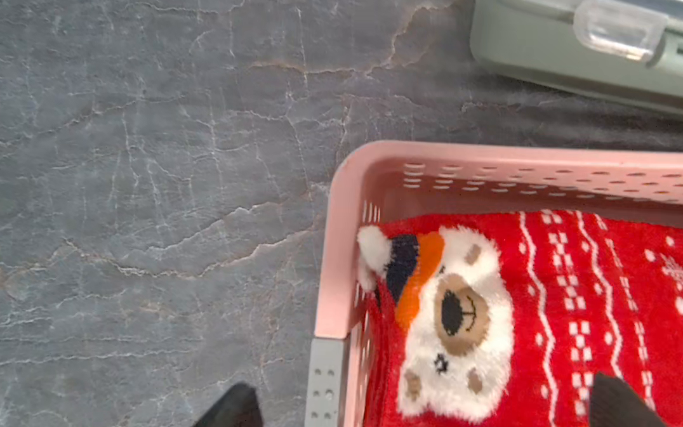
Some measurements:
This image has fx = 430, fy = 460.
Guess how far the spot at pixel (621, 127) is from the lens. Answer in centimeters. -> 21.3
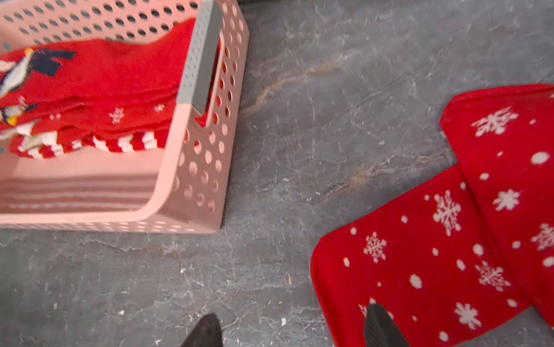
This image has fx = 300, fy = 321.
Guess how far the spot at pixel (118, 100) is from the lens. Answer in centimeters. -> 27.2
